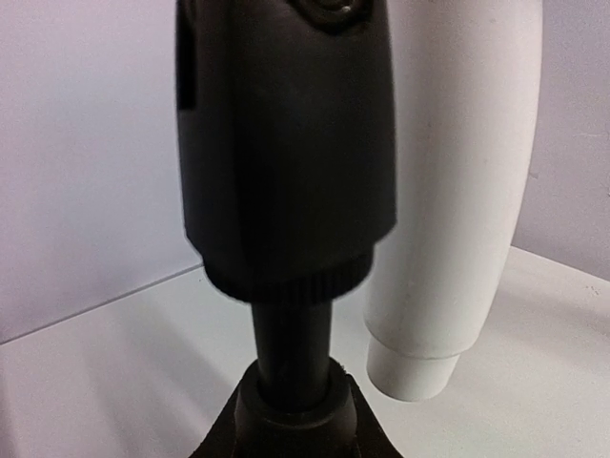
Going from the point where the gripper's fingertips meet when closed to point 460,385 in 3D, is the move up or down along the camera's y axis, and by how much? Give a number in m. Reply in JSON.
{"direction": "down", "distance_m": 0.070}

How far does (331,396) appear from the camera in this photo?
0.176 ft

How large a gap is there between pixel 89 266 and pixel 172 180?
5.46 inches

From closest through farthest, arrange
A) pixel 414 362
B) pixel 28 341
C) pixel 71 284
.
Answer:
pixel 414 362 → pixel 28 341 → pixel 71 284

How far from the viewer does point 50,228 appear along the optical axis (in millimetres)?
266

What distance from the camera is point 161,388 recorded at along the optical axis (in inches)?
8.21

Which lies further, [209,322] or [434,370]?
[209,322]

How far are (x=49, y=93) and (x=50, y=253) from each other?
0.16 m

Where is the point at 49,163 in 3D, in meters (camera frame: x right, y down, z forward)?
(-0.241, -0.058, 0.250)

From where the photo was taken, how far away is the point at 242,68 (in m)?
0.03

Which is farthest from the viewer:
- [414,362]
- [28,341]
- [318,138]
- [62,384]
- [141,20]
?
[141,20]

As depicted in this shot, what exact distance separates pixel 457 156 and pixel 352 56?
27mm

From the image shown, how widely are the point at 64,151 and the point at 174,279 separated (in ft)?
0.61

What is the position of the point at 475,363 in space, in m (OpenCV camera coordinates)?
(0.148, 0.115, 0.224)

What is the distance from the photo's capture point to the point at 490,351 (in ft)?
0.76

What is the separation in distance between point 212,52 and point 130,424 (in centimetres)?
23.8

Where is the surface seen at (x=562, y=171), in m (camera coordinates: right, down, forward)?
(0.392, -0.077, 0.361)

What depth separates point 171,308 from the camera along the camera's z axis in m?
0.30

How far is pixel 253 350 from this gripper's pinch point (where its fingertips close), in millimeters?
171

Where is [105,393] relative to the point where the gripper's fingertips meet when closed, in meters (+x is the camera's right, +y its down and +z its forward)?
(-0.145, 0.077, 0.102)

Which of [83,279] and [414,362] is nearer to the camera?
[414,362]

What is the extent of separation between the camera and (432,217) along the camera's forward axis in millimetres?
53

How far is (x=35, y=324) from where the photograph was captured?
27.0cm

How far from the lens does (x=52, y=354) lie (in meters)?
0.22

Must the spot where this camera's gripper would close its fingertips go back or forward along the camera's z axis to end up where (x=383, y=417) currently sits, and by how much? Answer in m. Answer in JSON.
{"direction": "forward", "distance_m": 0.095}

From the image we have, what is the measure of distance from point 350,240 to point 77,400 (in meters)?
0.26

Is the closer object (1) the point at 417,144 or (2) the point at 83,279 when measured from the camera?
(1) the point at 417,144
